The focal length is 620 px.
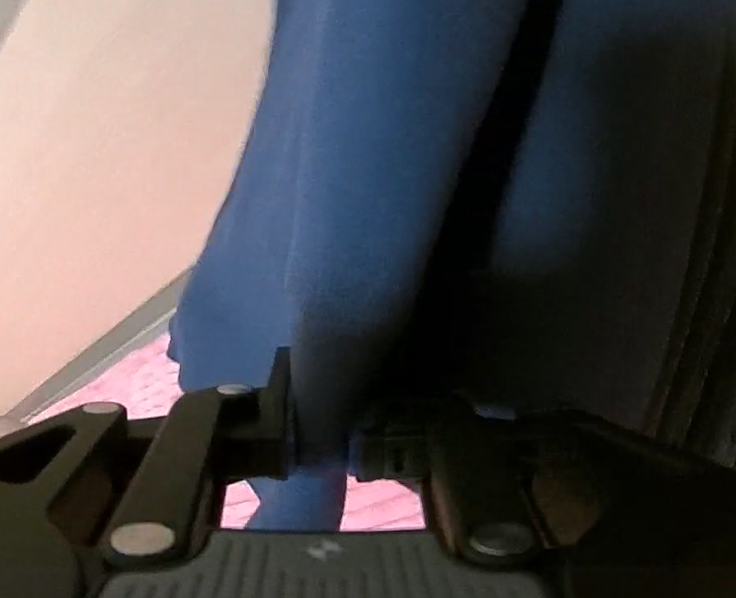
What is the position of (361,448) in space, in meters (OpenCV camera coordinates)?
(-0.001, 0.028, 0.111)

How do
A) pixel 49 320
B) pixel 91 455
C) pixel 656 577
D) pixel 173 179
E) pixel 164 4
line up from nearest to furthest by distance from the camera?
1. pixel 656 577
2. pixel 91 455
3. pixel 164 4
4. pixel 173 179
5. pixel 49 320

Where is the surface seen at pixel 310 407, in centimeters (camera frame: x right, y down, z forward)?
(-1.1, 2.1, 11.6)

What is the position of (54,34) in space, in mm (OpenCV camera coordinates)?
(-206, -170, 340)

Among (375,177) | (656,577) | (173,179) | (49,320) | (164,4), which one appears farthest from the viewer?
(49,320)

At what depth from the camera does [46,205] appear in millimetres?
506

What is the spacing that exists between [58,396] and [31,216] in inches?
20.84

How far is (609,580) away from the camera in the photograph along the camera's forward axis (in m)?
0.056

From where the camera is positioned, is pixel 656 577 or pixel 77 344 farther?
pixel 77 344

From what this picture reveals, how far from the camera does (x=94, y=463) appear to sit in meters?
0.082

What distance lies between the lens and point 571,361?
12.5 cm

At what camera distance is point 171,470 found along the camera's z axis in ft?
0.258

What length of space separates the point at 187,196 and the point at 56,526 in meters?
0.483

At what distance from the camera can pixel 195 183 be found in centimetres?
50.3

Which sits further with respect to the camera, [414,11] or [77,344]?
[77,344]

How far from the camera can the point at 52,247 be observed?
0.575 m

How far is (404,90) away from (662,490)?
2.93 inches

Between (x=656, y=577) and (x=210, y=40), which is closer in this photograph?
(x=656, y=577)

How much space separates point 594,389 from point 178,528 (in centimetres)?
9.2

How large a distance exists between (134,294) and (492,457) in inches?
26.19

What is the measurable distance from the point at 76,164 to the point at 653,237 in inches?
18.22

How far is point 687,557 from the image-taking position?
2.28 inches

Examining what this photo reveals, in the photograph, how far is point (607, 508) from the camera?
6.9 centimetres
